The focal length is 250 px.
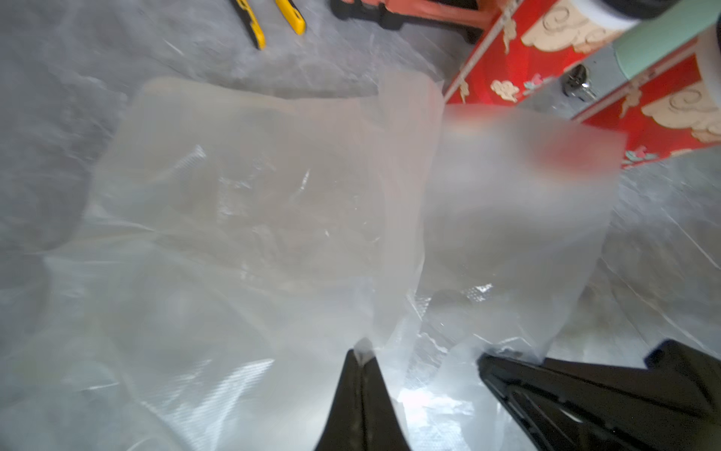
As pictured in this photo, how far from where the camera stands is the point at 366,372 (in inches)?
3.18

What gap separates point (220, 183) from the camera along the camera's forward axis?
0.23m

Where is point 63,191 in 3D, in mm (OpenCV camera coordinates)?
(-242, -25, 207)

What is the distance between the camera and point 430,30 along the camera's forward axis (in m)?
0.32

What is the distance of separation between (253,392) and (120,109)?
0.26 metres

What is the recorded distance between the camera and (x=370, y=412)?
66 millimetres

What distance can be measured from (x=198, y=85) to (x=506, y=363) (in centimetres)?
32.2

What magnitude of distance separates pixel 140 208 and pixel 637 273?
1.863 ft

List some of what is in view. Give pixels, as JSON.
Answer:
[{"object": "clear carrier bag", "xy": [253, 203]}]

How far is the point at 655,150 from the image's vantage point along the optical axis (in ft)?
0.70

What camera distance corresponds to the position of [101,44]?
233 mm

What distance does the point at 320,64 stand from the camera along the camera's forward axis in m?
0.28

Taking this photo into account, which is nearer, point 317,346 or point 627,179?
point 317,346

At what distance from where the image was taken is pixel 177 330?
0.20 m

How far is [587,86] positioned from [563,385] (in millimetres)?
397

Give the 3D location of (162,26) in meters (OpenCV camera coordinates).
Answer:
(-0.193, -0.181, 0.248)

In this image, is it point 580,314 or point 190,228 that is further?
point 580,314

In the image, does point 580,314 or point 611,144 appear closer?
point 611,144
